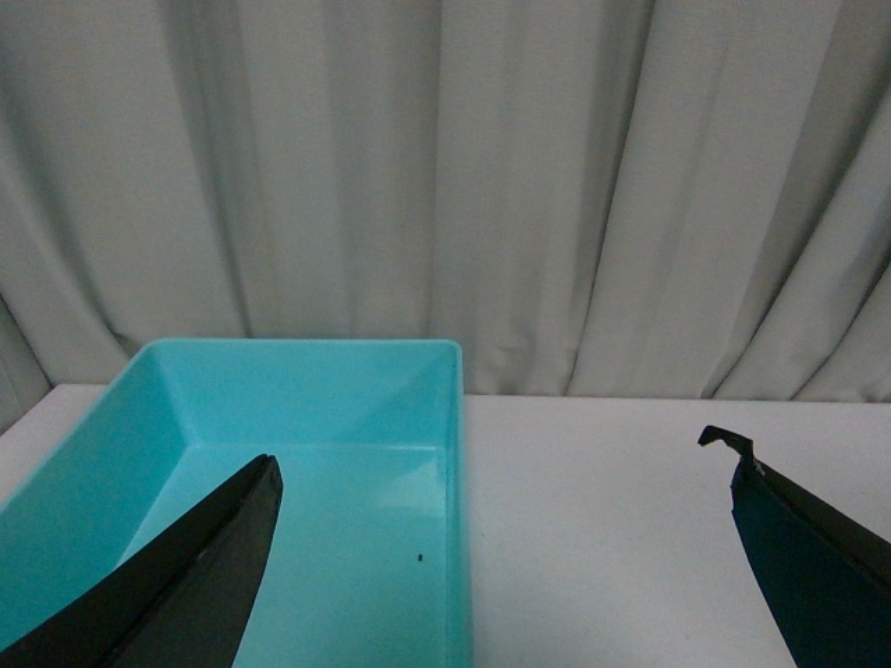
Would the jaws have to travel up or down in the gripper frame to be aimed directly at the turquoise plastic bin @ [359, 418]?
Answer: down
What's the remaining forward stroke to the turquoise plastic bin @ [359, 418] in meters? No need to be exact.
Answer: 0.29
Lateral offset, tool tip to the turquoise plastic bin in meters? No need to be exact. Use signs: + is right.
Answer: -0.08
